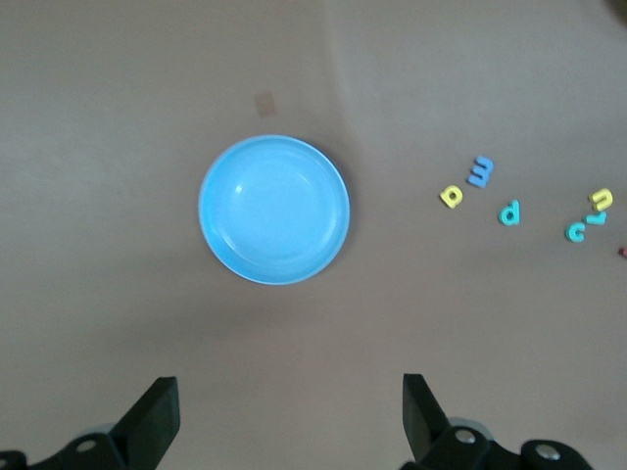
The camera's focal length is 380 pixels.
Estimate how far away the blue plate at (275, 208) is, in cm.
49.9
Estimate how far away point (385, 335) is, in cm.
55.8
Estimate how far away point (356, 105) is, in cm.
49.7
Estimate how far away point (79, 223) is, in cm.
53.0
